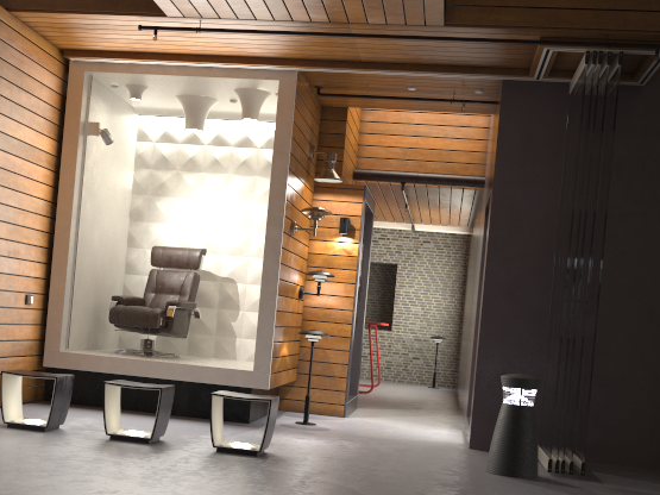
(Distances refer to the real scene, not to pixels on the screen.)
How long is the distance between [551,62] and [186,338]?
4.57 metres

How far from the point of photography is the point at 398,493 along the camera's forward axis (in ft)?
19.7

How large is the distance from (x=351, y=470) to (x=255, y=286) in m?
4.07

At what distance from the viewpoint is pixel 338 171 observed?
10.6 meters

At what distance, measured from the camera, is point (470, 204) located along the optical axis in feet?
43.2

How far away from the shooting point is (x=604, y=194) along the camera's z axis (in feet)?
25.3

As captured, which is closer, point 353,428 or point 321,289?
point 353,428

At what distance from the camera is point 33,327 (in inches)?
348

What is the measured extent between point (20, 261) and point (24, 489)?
3848mm

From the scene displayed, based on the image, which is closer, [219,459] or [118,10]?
[219,459]

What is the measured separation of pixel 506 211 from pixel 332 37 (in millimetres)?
2057

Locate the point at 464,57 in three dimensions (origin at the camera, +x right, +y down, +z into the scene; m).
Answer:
(1.03, -1.46, 8.38)

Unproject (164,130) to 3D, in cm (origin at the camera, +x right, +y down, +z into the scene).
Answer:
(-169, -119, 1075)

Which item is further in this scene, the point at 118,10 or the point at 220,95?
the point at 220,95

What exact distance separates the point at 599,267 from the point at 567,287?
14.0 inches

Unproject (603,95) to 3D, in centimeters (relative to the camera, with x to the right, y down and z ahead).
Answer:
(191, -106, 771)

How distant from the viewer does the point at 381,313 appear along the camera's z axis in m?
19.2

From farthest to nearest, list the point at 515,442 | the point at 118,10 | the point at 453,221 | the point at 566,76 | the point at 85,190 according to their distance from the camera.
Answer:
the point at 453,221, the point at 85,190, the point at 566,76, the point at 118,10, the point at 515,442

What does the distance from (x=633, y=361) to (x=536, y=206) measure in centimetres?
146

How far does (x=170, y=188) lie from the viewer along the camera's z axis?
1071cm

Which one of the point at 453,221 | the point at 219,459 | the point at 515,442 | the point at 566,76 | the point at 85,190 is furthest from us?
the point at 453,221

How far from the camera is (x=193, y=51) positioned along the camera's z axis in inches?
346

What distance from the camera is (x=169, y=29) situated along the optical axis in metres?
7.86
